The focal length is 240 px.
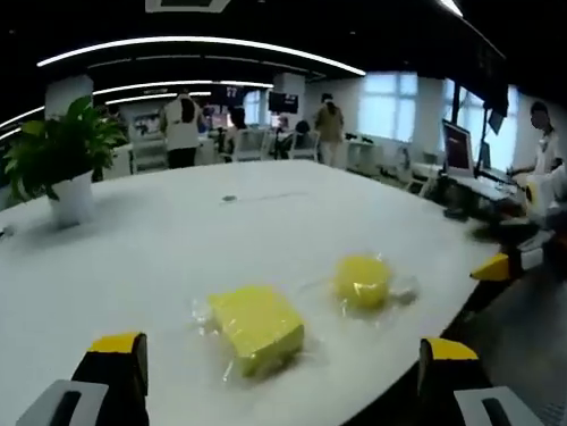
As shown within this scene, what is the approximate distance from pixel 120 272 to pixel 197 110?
2625 mm

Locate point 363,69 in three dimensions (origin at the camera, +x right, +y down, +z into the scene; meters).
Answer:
(1.827, -3.332, 4.622)

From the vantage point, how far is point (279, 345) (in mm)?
192

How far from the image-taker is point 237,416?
145 mm

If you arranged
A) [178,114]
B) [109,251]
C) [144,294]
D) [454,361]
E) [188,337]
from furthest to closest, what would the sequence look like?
1. [178,114]
2. [109,251]
3. [144,294]
4. [188,337]
5. [454,361]

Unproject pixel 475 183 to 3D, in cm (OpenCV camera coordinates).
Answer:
(82.1, -14.0, 77.9)

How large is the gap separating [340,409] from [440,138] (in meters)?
4.921

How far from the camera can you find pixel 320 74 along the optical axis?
5.730 meters

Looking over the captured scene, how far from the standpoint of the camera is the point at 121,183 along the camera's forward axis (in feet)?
2.699

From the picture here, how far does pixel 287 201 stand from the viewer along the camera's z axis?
67.0 centimetres

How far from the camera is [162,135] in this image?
2.709 m

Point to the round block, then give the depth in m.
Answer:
(363,278), 0.285 m

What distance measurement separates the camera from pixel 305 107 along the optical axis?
20.280 ft

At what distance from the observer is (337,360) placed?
8.21 inches

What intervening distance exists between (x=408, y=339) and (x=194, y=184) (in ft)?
2.548

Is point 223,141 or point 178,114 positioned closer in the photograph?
point 178,114

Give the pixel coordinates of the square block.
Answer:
(255,328)

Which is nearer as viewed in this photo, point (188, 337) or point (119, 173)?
point (188, 337)

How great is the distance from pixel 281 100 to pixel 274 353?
12.598 ft

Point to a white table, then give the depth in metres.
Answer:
(136, 259), 0.352 metres

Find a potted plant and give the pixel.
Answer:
(62, 164)
